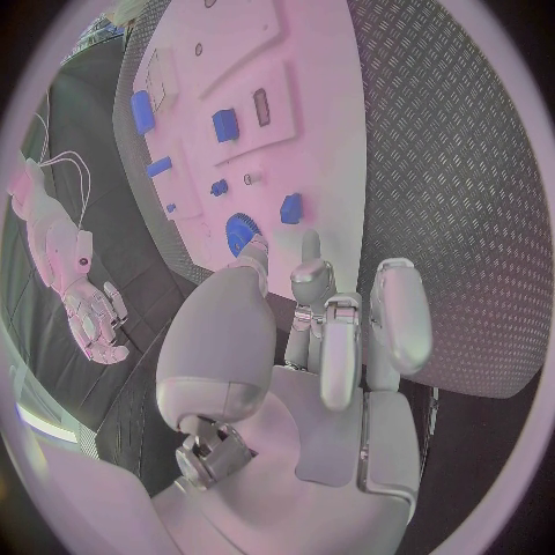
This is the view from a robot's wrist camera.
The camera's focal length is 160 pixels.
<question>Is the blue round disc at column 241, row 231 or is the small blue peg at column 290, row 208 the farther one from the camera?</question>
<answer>blue round disc</answer>
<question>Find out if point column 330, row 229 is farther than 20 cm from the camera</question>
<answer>no</answer>
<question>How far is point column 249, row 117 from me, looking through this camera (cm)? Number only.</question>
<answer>10.7</answer>
